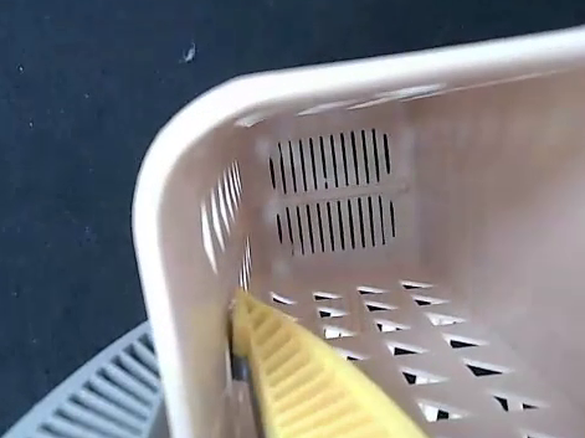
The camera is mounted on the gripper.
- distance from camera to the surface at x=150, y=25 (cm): 20.2
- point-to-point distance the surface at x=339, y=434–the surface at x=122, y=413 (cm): 3.5
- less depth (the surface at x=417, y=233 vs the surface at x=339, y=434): surface at x=339, y=434
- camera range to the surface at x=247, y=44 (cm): 20.6
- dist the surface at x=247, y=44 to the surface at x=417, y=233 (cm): 9.5
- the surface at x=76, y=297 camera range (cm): 21.0
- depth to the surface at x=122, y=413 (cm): 8.9
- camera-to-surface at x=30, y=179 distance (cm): 20.4
